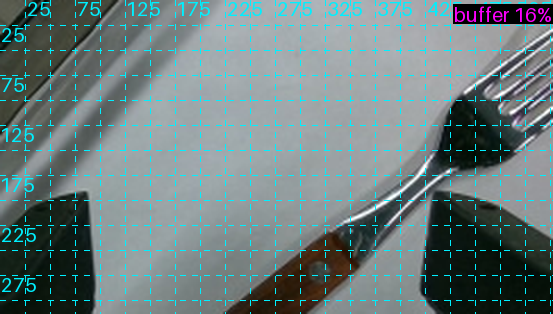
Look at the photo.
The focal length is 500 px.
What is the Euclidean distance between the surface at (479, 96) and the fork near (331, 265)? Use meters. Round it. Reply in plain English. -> A string stretched from the surface at (479, 96) to the fork near (331, 265) would measure 0.07 m.
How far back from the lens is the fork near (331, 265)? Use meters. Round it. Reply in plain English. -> Relative to the camera, the fork near (331, 265) sits at a depth of 0.14 m.
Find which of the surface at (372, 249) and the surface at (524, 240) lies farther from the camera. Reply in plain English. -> Ranking the surface at (372, 249) and the surface at (524, 240) by depth, the farther comes out as the surface at (372, 249).
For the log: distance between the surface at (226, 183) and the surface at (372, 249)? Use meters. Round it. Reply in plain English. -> As the crow flies, the surface at (226, 183) to the surface at (372, 249) is 0.05 m.
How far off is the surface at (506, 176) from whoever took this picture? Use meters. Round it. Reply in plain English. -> From where the picture was taken, the surface at (506, 176) is about 0.16 m away.
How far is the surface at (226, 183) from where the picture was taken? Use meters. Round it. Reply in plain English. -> The camera sees the surface at (226, 183) at a depth of 0.15 m.
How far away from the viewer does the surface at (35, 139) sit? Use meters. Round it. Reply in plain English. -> From the viewpoint of this photo, the surface at (35, 139) is 0.14 m away.
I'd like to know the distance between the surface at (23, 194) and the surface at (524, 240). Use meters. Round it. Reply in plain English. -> The straight-line distance between the surface at (23, 194) and the surface at (524, 240) is 0.13 m.
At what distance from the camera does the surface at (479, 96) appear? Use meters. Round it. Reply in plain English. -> Relative to the camera, the surface at (479, 96) sits at a depth of 0.16 m.
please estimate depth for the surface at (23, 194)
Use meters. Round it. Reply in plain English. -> The camera sees the surface at (23, 194) at a depth of 0.14 m.
